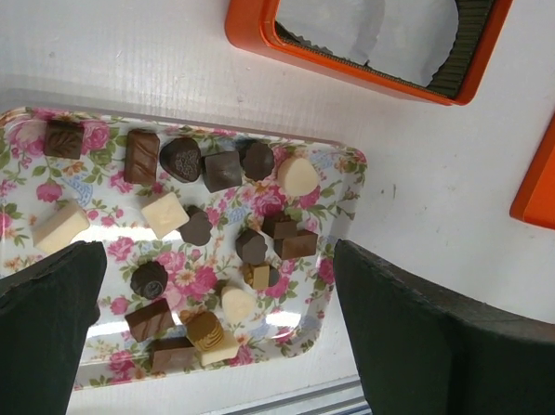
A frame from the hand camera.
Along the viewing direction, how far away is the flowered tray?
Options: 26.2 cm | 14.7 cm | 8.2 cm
26.2 cm
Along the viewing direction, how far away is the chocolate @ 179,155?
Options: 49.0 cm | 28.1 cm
28.1 cm
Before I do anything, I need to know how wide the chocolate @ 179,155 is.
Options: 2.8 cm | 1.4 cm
2.8 cm
